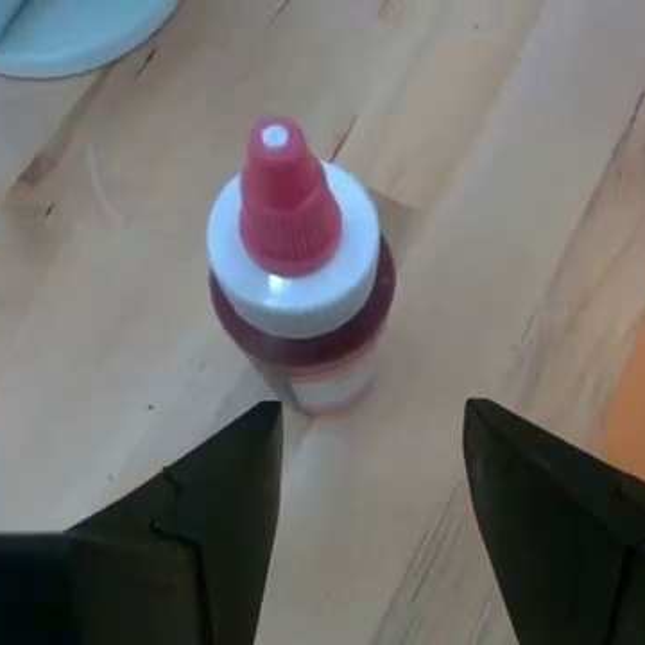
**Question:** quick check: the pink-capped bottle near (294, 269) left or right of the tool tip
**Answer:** Pretty sure it's left.

